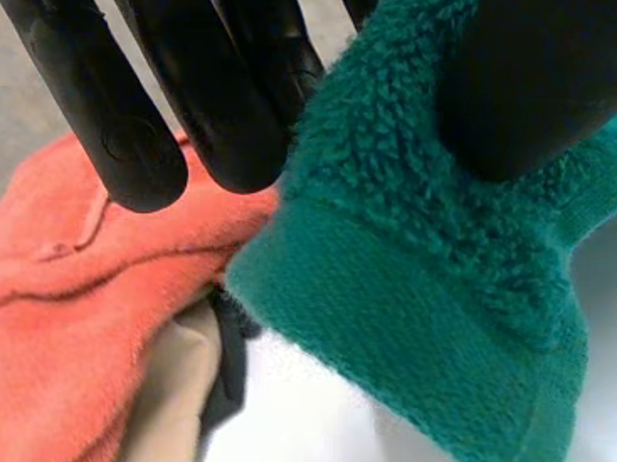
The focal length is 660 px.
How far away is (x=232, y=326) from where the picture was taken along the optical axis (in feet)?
1.178

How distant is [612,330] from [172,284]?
0.645 ft

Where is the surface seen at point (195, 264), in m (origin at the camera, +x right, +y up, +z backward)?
(-0.057, -0.017, -0.335)

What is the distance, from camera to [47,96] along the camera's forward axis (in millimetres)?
607

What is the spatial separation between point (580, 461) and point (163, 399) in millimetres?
192

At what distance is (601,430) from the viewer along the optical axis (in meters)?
0.212

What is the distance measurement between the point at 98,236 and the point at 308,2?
1.331 feet

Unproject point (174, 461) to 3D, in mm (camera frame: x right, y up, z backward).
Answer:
(-60, -103, -302)

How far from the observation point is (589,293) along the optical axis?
0.828 ft

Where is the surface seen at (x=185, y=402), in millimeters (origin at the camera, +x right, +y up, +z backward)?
(-58, -81, -317)

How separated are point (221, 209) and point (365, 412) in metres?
0.124

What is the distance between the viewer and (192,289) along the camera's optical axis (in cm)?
33.5

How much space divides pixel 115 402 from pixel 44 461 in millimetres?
36

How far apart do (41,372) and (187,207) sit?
103mm

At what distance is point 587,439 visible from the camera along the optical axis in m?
0.213

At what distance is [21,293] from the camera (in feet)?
1.112

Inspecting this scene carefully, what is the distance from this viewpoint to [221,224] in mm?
336

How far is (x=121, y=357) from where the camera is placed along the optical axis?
297 millimetres
